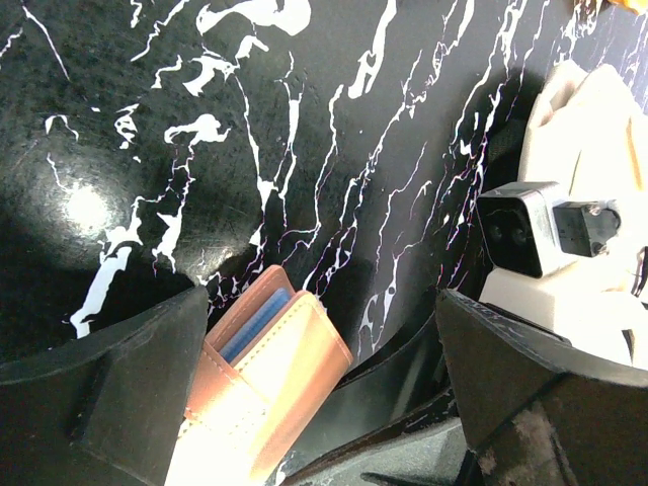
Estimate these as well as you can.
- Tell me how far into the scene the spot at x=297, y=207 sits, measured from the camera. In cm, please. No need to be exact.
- 17 centimeters
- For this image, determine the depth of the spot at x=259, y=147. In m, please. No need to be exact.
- 0.15 meters
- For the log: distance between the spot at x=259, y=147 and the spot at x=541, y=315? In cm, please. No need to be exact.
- 14 centimeters
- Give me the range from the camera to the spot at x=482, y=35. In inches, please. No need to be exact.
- 9 inches
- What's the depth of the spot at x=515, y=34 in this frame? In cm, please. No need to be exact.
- 27 centimeters
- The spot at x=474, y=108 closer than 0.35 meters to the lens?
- yes
